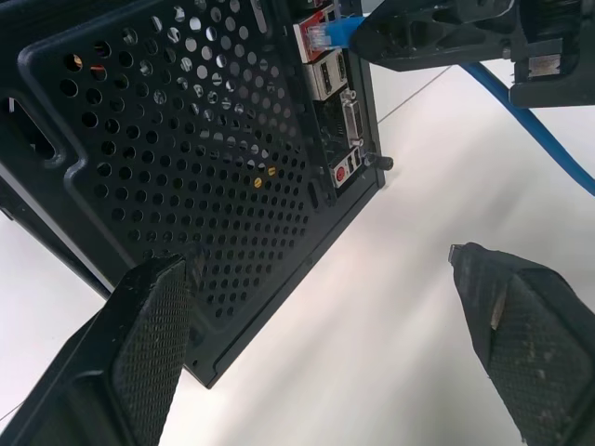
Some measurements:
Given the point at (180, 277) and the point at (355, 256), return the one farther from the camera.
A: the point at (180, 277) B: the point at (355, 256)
B
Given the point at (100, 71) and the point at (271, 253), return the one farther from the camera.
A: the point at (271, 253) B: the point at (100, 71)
A
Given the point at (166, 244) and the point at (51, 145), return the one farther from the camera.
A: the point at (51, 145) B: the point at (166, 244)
B
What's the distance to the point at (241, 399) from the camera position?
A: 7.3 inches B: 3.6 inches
A
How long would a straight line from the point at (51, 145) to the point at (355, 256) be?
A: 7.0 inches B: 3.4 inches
A
